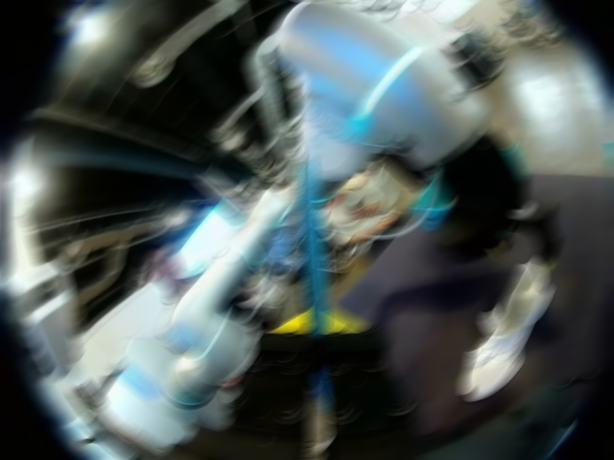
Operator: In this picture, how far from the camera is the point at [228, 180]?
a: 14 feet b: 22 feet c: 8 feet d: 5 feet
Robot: b
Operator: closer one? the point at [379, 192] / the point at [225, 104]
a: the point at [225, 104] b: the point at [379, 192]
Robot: b
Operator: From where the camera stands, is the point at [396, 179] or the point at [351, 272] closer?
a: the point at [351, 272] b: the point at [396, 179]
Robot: a
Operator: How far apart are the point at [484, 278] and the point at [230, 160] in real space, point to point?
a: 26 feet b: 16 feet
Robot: a
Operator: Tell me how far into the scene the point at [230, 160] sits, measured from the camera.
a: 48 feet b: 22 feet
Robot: b
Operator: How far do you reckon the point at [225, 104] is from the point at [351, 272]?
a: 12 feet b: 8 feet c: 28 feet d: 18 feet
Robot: d
